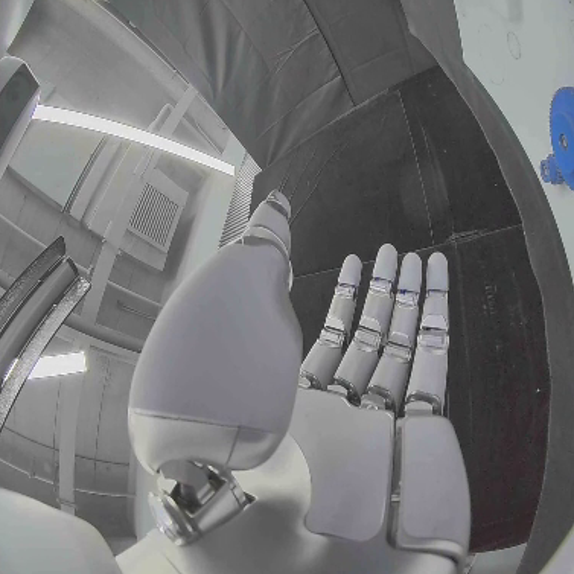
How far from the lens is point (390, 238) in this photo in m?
0.635

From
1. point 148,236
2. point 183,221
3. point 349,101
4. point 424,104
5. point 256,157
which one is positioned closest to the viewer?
point 424,104

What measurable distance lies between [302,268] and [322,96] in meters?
0.691

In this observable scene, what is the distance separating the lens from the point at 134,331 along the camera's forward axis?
1.475 m

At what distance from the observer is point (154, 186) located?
1.544 meters

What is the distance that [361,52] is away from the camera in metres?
0.632

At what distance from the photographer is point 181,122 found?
1.846 meters

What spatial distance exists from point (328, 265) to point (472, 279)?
484 millimetres

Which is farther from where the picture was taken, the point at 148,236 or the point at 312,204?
the point at 148,236

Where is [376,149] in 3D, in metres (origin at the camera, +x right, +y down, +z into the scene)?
(0.358, -0.429, 0.712)

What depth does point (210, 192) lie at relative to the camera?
1.958 metres

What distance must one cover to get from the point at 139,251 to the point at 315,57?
1.654 m

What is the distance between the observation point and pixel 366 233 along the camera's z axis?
0.689m

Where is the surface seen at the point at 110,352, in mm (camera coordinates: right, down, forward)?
(-1197, 382, 1107)

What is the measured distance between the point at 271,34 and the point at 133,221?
1488mm

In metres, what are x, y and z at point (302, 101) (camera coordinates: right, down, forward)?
(0.078, -0.743, 0.884)

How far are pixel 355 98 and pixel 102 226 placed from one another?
6.266 feet

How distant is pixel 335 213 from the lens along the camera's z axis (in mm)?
780

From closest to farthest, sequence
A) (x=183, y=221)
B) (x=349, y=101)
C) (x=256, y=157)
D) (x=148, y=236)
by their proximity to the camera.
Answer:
(x=349, y=101), (x=256, y=157), (x=148, y=236), (x=183, y=221)

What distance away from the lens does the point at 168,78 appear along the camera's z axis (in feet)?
5.351

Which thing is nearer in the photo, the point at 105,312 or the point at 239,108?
the point at 239,108

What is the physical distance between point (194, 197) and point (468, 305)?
7.363 ft

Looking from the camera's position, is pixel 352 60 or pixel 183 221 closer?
pixel 352 60
